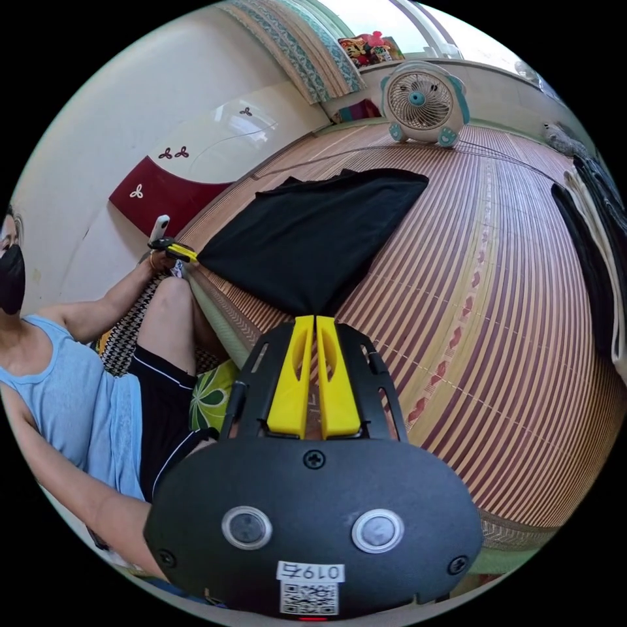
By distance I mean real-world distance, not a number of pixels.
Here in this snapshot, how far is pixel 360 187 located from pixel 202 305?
82.5 centimetres

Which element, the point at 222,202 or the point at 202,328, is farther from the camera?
the point at 222,202

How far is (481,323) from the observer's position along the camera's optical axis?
0.706ft

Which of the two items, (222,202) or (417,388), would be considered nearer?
(417,388)

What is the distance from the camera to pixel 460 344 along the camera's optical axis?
0.726 feet

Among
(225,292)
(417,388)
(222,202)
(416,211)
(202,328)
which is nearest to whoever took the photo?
(417,388)

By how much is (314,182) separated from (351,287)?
59.7 cm

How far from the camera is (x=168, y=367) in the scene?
67.5 centimetres

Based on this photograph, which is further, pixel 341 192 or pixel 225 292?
pixel 225 292

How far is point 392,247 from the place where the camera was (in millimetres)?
368

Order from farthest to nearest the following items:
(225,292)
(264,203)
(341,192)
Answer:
1. (264,203)
2. (225,292)
3. (341,192)

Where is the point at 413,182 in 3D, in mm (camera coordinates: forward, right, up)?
(421, 293, 408)

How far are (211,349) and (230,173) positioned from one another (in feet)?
5.763

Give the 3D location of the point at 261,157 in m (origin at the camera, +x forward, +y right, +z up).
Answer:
(1.544, -0.615, 1.795)

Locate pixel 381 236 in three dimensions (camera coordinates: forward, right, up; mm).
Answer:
(375, 148, 183)

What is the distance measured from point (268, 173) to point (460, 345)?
1991 millimetres

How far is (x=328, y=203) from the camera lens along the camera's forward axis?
0.545 metres

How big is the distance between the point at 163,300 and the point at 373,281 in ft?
3.423

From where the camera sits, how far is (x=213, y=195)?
1.447 m

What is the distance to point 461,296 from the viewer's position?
25.0 cm

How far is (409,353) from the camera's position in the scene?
0.256 m

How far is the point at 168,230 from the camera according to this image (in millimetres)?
1315

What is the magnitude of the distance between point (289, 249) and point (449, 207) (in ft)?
1.499
